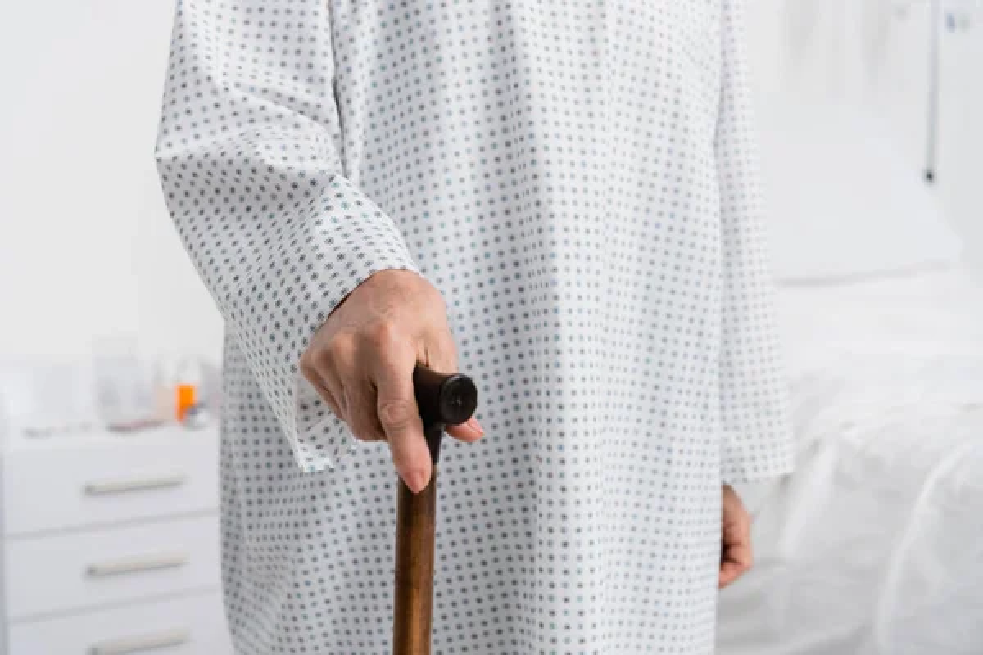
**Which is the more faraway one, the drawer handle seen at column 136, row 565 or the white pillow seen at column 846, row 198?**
Looks like the white pillow.

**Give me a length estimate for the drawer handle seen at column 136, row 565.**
About 0.15 m.

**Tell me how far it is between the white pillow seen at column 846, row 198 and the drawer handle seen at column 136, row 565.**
That's roughly 1.59 m.

